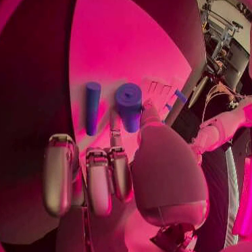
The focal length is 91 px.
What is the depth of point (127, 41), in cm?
7.8
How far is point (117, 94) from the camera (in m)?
0.108
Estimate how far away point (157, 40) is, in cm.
9.9
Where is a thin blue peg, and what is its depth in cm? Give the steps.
Location: (92, 108)
Endpoints: (91, 135), (93, 83)
Span in the image = sqrt((93 - 91)^2 + (135 - 83)^2) = 52 px
True span ≈ 4.7 cm
Distance from the camera = focal length * true span / span in the image = 91 * 4.7 / 52 = 8.2 cm
